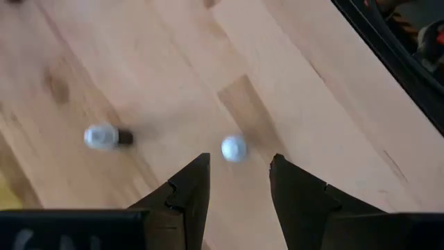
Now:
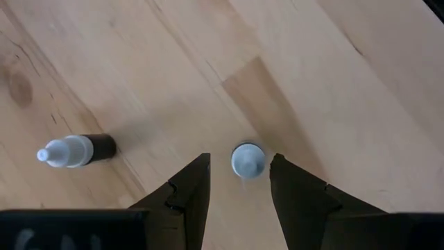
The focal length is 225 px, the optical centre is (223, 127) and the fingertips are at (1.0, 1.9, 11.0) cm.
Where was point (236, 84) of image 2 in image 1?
[228, 94]
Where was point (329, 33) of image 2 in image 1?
[299, 62]
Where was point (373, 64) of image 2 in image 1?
[332, 88]
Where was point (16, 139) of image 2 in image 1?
[54, 129]
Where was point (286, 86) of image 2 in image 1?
[266, 98]
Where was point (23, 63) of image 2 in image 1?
[64, 71]
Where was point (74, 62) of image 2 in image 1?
[104, 71]
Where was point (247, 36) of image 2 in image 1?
[237, 59]
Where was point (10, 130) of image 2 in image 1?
[49, 122]
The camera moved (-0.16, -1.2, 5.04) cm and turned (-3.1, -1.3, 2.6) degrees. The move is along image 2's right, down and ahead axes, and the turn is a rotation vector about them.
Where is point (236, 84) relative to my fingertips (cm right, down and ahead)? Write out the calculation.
Match in image 1: (228, 94)
Lens distortion: small
With the camera's turn undone = (228, 94) rotated by (3.1, 1.3, -2.6) degrees = (231, 81)
Disparity in x = 231 − 236 = -5 px, too small to triangulate
Depth by eye ≈ 16.4 cm
Right of the camera = (x − centre x) × depth ÷ focal length = (236 − 223) × 16.4 ÷ 225 = 0.9 cm
Down from the camera = (y − centre y) × depth ÷ focal length = (84 − 127) × 16.4 ÷ 225 = -3.1 cm
Offset = (right, down, depth) − fingertips = (0.9, -3.1, 16.4) − (1.0, 1.9, 11.0) = (-0.1, -5.0, 5.4) cm
Between the fingers? no
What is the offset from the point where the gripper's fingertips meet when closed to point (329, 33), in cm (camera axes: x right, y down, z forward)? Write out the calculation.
Match in image 1: (299, 62)
Lens distortion: small
With the camera's turn undone = (299, 62) rotated by (3.1, 1.3, -2.6) degrees = (303, 44)
Disparity in x = 303 − 329 = -26 px
Pixels from centre = 303 − 223 = 80 px
Depth = (focal length × move right − pixels from centre × move ahead) ÷ disparity = (225 × (-0.16) − 80 × 5.04) ÷ (-26) = (-36 − 403.2) ÷ (-26) = -439.2 ÷ (-26) = 16.9 cm
Right of the camera = (x − centre x) × depth ÷ focal length = (329 − 223) × 16.9 ÷ 225 = 8.0 cm
Down from the camera = (y − centre y) × depth ÷ focal length = (33 − 127) × 16.9 ÷ 225 = -7.1 cm
Offset = (right, down, depth) − fingertips = (8.0, -7.1, 16.9) − (1.0, 1.9, 11.0) = (7.0, -9.0, 5.9) cm
Between the fingers? no
